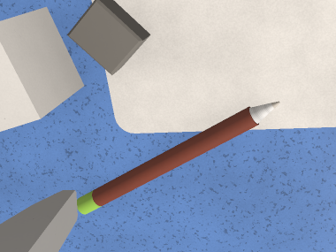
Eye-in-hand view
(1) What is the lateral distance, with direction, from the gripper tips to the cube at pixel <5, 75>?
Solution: Maybe 0.084 m left.
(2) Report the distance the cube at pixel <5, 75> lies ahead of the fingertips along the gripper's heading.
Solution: The cube at pixel <5, 75>: 0.049 m.
